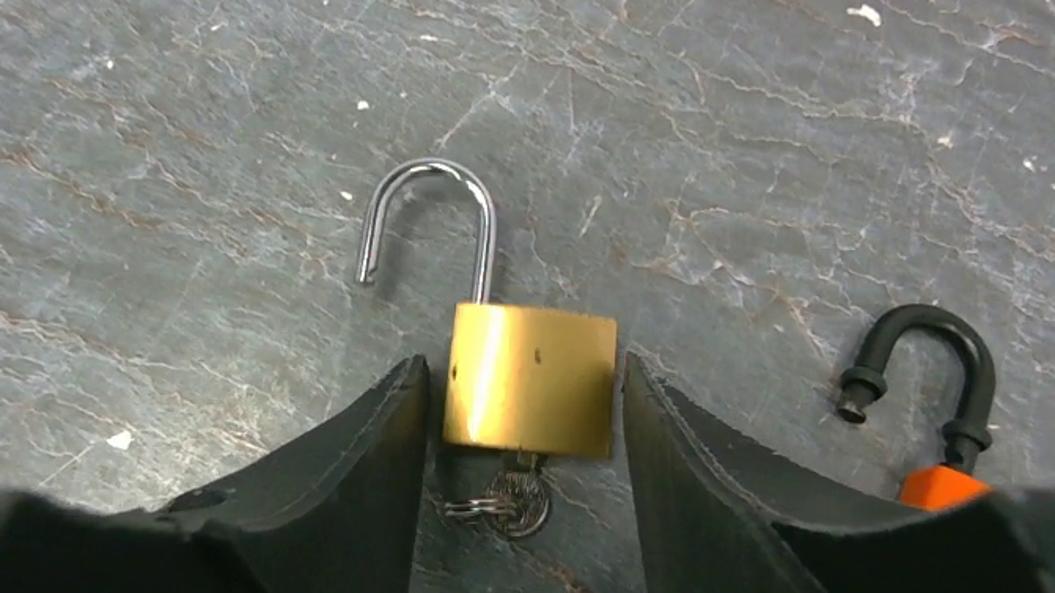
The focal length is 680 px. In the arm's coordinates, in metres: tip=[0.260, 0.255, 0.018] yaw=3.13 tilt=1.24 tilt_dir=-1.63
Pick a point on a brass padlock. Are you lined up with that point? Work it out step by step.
Brass padlock: at (529, 397)
Going straight down, the gripper lands at: (527, 371)
Error right in the image ≈ -0.001 m
Error up in the image ≈ -0.007 m
Image right, in the arm's axes = (cos(yaw), sin(yaw)) = (cos(3.13), sin(3.13)) = (-1.000, 0.012)
Image up, in the arm's axes = (-sin(yaw), cos(yaw)) = (-0.012, -1.000)
Move = error right · image right + error up · image up = -0.001 · (-1.000, 0.012) + (-0.007) · (-0.012, -1.000) = (0.001, 0.007) m
Target = tip + move = (0.260, 0.255) + (0.001, 0.007) = (0.261, 0.262) m
Distance to move = √(0.001² + 0.007²) = 0.007 m
Lined up (within 0.02 m)? 0.007 < 0.02, so yes
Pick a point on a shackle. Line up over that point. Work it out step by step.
Shackle: at (426, 165)
Going straight down, the gripper lands at: (527, 371)
Error right in the image ≈ -0.025 m
Error up in the image ≈ 0.054 m
Image right, in the arm's axes = (cos(yaw), sin(yaw)) = (cos(3.13), sin(3.13)) = (-1.000, 0.012)
Image up, in the arm's axes = (-sin(yaw), cos(yaw)) = (-0.012, -1.000)
Move = error right · image right + error up · image up = -0.025 · (-1.000, 0.012) + 0.054 · (-0.012, -1.000) = (0.024, -0.054) m
Target = tip + move = (0.260, 0.255) + (0.024, -0.054) = (0.284, 0.201) m
Distance to move = √(0.024² + (-0.054)²) = 0.059 m
Lined up to begin with (within 0.02 m)? 0.059 ≥ 0.02, so no
